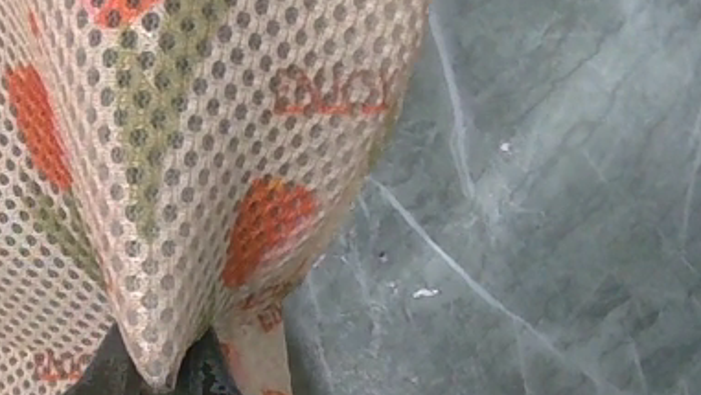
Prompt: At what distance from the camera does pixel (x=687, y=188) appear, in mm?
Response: 237 millimetres or so.

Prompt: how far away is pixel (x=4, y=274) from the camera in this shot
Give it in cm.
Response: The camera is 15.3 centimetres from pixel (x=4, y=274).

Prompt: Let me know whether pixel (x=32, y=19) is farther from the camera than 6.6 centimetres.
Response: Yep

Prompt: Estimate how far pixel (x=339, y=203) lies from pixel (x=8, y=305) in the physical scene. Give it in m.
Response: Approximately 0.079 metres.

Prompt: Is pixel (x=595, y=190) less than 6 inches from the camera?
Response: Nope

